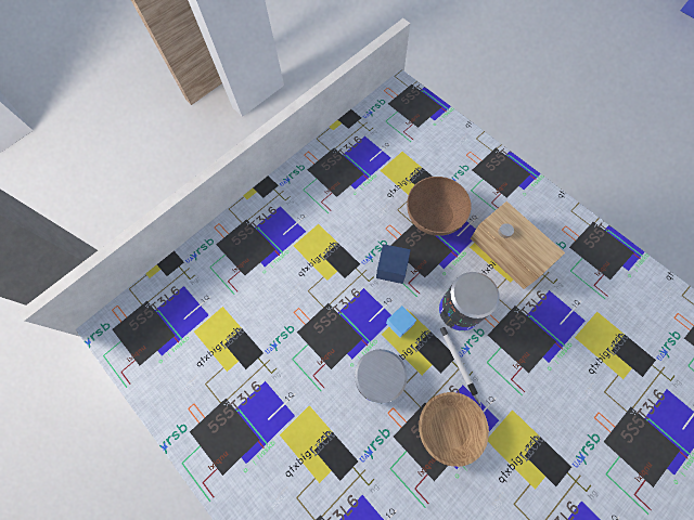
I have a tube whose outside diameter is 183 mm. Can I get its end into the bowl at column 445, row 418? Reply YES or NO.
NO.
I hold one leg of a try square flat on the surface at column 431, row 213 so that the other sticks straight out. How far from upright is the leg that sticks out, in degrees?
0
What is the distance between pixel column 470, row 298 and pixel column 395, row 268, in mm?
141
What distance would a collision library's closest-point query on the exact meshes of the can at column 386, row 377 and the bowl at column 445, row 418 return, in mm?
40
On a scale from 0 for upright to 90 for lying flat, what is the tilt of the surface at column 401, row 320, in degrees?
90
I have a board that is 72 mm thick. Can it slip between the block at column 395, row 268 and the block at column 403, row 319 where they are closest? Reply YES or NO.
NO.
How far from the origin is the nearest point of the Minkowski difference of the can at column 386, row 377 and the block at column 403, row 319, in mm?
33
